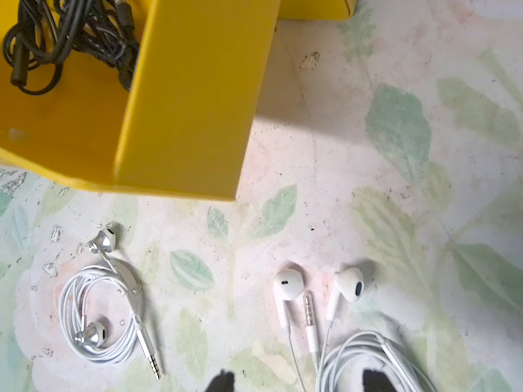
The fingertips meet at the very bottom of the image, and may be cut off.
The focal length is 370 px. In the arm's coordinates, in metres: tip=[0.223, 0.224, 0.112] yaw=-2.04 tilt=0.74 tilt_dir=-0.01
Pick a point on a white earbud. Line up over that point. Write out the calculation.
White earbud: at (346, 286)
Where the gripper would land: (365, 321)
Error right in the image ≈ -0.005 m
Error up in the image ≈ 0.017 m
Image right, in the arm's axes = (cos(yaw), sin(yaw)) = (cos(-2.04), sin(-2.04)) = (-0.452, -0.892)
Image up, in the arm's axes = (-sin(yaw), cos(yaw)) = (0.892, -0.452)
Move = error right · image right + error up · image up = -0.005 · (-0.452, -0.892) + 0.017 · (0.892, -0.452) = (0.017, -0.003) m
New position = tip + move = (0.223, 0.224) + (0.017, -0.003) = (0.240, 0.221) m
Length of the move = √(0.017² + (-0.003)²) = 0.017 m
Lined up before moving (within 0.02 m)? 0.017 < 0.02, so yes
